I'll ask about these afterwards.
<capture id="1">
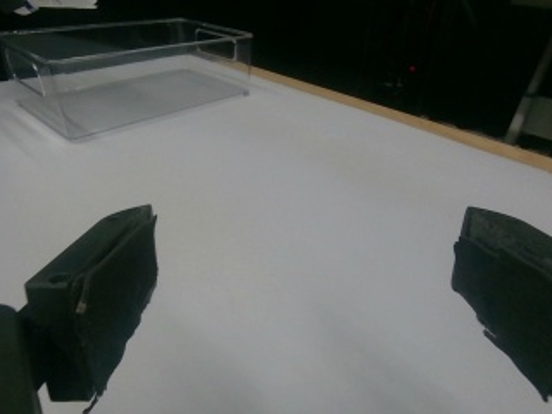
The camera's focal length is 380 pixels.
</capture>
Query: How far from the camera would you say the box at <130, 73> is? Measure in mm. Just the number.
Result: 380
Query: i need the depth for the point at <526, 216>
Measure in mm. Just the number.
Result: 308
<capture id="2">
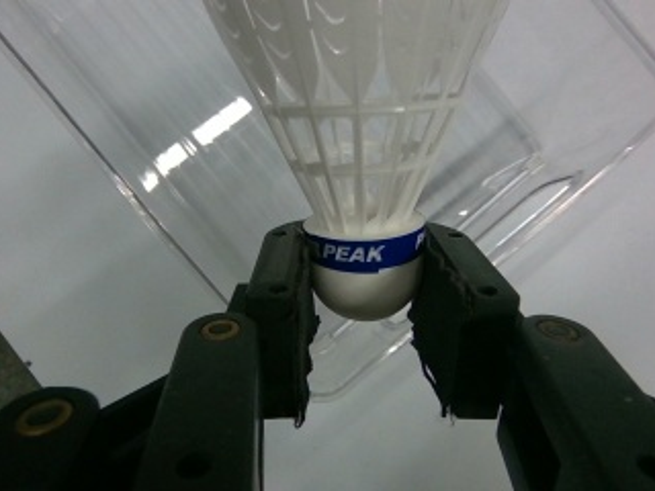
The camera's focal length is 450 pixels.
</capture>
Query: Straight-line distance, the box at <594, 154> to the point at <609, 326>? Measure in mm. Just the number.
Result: 85
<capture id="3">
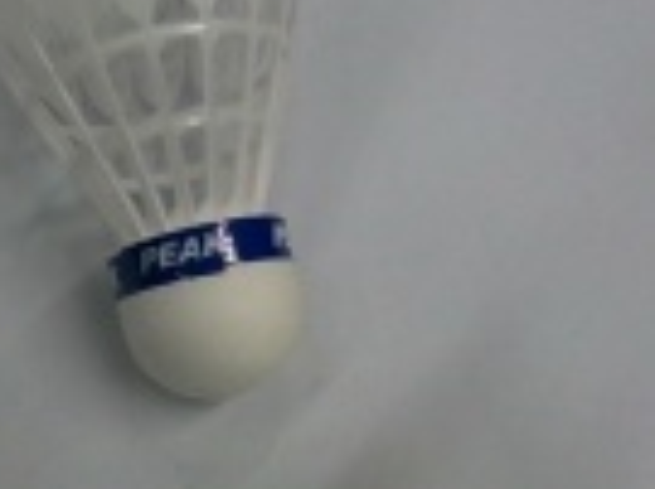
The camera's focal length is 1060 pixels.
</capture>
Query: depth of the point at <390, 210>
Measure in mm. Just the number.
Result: 179
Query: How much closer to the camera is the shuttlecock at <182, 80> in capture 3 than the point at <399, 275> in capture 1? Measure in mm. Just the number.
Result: 101
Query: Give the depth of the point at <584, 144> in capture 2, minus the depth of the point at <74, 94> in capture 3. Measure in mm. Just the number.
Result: 81
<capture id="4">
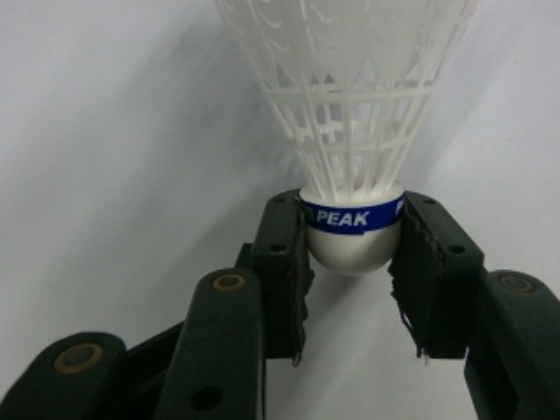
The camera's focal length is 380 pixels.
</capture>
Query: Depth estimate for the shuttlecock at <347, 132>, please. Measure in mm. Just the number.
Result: 67
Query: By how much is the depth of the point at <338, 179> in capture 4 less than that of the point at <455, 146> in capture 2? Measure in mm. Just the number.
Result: 141
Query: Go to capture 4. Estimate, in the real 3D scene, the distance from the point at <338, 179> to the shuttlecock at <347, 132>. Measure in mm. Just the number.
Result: 12
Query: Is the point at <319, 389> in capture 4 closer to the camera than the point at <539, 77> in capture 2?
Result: Yep.
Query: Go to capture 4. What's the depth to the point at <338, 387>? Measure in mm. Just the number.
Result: 123
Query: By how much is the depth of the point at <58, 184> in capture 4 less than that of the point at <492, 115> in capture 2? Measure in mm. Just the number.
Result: 92
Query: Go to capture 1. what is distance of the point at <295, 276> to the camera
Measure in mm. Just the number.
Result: 233
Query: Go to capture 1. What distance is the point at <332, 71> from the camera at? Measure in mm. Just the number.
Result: 1832
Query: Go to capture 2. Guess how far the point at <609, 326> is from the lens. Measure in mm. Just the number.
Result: 218
